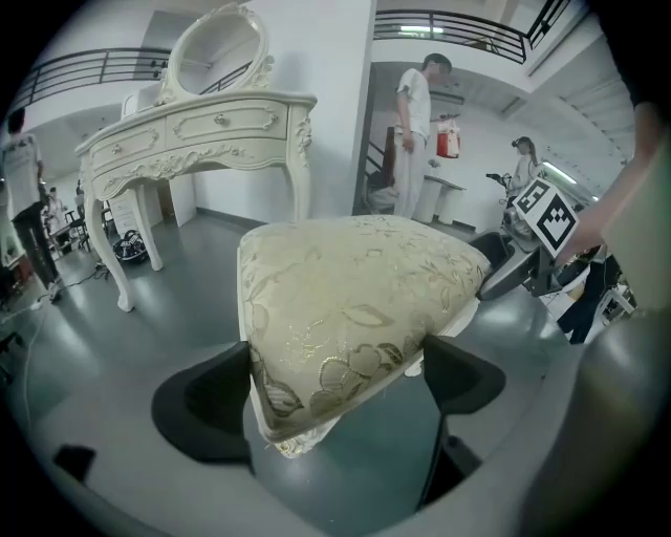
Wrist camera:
Give the 3D distance separating the spot at pixel <481, 246> and the spot at pixel <451, 356>. The actual distance between the spot at pixel <481, 246> and the spot at pixel <451, 356> is close to 27.9 centimeters.
Quick one: depth of the spot at pixel <451, 356>? The distance from the camera to the spot at pixel <451, 356> is 6.3 centimeters.
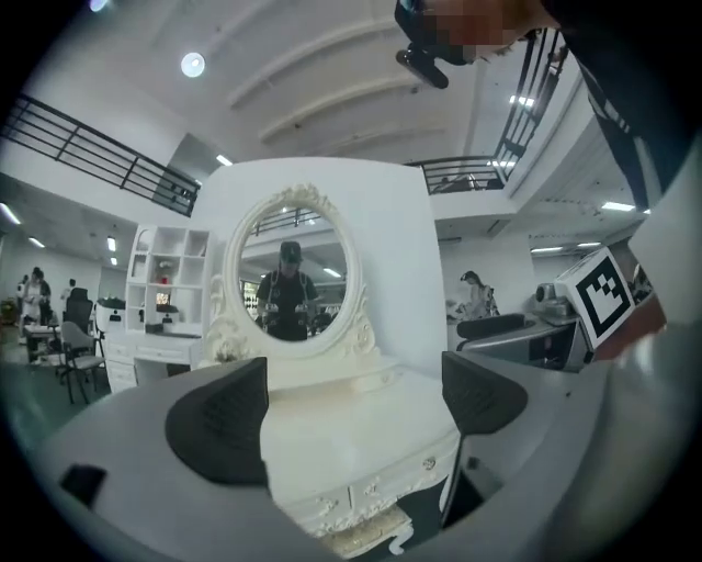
Give the 3D distance separating the spot at pixel <363, 296> and the spot at pixel <282, 206>. The actual distance between the spot at pixel <363, 296> and the spot at pixel <282, 206> is close to 52.0 centimeters.
Quick one: depth of the spot at pixel <218, 302>? The distance from the camera to the spot at pixel <218, 302> is 45.5 centimeters.
